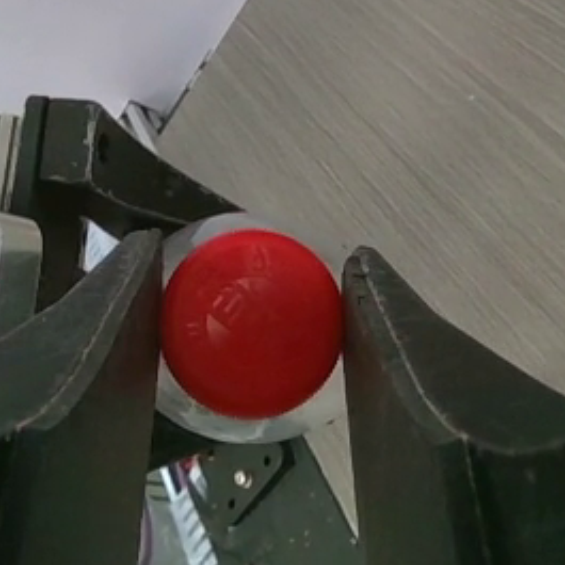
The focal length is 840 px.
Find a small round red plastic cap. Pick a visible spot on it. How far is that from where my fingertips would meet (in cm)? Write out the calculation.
Where the fingertips would meet: at (251, 260), depth ≈ 14.9 cm
Small round red plastic cap: at (252, 329), depth ≈ 13.0 cm
Ahead = object depth - fingertip depth = 13.0 - 14.9 = -1.9 cm
Right of the fingertips ≈ 0.0 cm
Down from the fingertips ≈ 0.8 cm
Straight-line distance = √(ahead² + right² + down²) = √((-1.9)² + 0.0² + 0.8²) = 2.1 cm
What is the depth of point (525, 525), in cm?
5.1
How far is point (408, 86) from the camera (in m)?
0.52
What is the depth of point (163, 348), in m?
0.13
